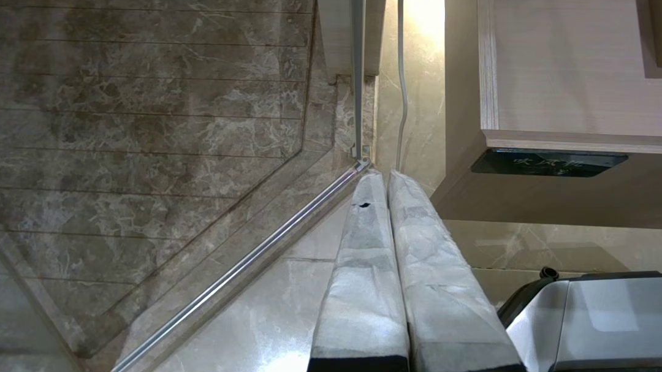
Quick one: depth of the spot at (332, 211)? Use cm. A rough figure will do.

Approx. 69 centimeters

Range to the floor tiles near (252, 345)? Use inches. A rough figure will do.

Approx. 25 inches

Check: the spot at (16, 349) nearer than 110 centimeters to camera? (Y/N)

Y

